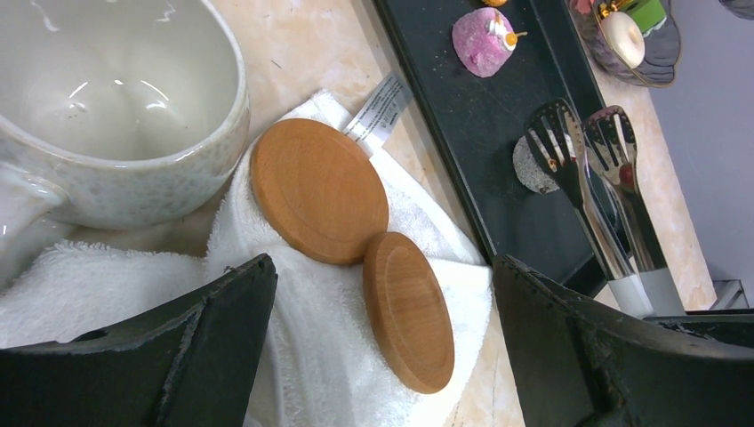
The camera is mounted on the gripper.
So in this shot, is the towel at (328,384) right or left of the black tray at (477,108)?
left
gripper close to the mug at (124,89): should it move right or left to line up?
left
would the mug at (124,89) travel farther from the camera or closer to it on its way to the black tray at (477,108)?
farther
